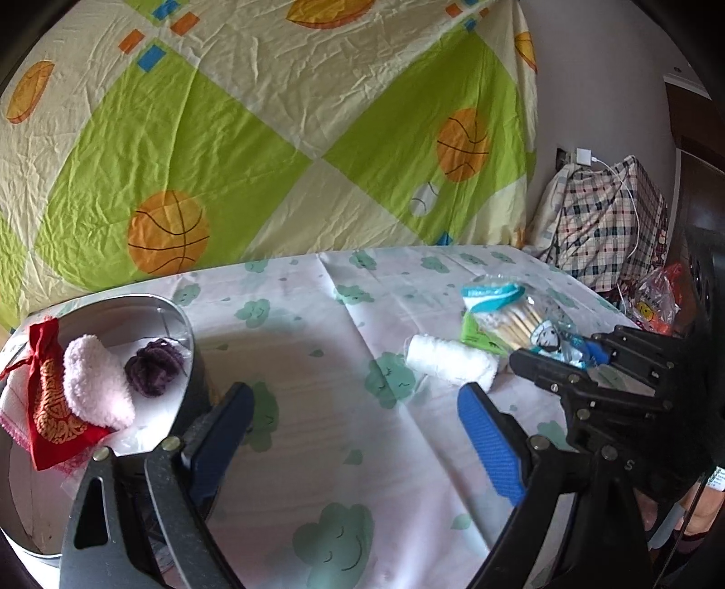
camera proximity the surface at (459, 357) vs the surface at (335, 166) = surface at (459, 357)
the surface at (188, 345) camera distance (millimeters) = 226
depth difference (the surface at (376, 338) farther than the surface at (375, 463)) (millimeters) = 117
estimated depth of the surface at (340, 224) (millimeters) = 472
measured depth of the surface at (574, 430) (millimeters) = 84
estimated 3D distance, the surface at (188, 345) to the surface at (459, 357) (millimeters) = 243
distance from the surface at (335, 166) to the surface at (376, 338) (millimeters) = 291
